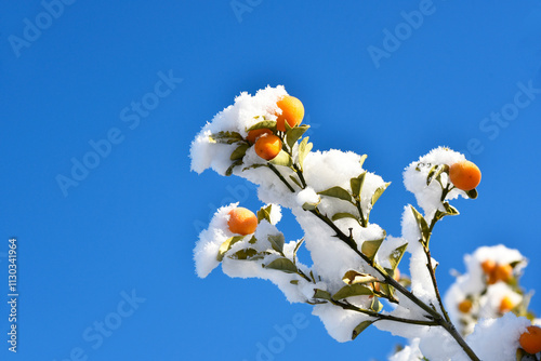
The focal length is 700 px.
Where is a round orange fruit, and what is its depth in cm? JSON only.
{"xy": [289, 112], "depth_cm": 58.3}
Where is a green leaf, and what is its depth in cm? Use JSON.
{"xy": [353, 291], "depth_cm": 56.6}
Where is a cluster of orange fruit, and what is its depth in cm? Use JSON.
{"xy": [267, 136], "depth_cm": 56.9}
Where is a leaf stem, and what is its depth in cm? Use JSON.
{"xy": [382, 315], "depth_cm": 58.1}
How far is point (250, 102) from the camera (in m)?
0.59
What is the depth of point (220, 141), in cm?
58.7
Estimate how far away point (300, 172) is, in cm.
58.0
